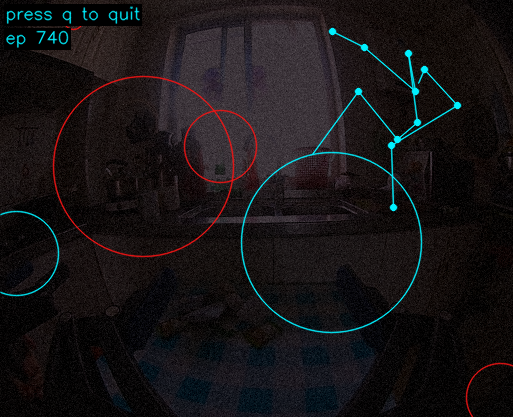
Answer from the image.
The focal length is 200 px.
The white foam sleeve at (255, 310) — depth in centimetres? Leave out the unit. 42.8
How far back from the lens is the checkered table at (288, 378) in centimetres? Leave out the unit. 26.7
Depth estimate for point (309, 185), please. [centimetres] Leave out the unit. 105.3
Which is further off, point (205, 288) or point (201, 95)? point (201, 95)
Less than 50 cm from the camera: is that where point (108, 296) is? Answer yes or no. No.
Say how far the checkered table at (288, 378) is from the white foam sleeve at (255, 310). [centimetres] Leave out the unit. 19.0
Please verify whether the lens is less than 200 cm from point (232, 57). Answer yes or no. Yes.
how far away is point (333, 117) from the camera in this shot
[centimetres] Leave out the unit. 111.2
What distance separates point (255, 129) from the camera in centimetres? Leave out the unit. 117.5
